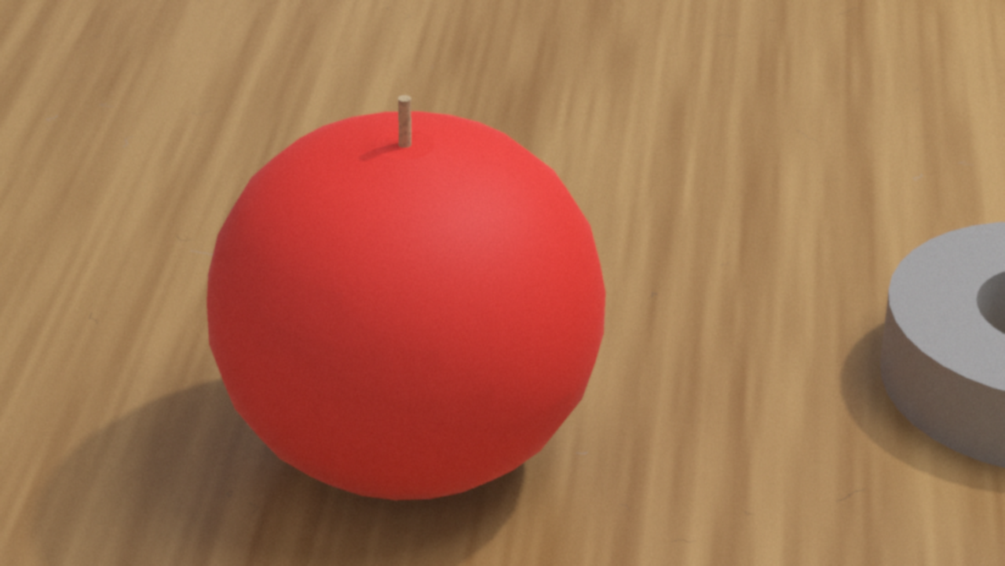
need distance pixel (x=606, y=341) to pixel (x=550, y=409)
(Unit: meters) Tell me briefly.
From pixel (x=606, y=341) to pixel (x=550, y=409) it is 0.076 m.

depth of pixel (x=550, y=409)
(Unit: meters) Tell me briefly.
Pixel (x=550, y=409) lies at roughly 0.497 m from the camera.

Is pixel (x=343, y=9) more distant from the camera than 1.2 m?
no

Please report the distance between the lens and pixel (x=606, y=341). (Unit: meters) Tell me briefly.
The scene depth at pixel (x=606, y=341) is 0.571 m.

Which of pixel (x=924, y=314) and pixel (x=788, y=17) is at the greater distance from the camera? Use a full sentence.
Looking at pixel (x=924, y=314) and pixel (x=788, y=17), the one further back is pixel (x=788, y=17).

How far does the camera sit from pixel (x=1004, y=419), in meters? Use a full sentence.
Relative to the camera, pixel (x=1004, y=419) sits at a depth of 0.528 m.

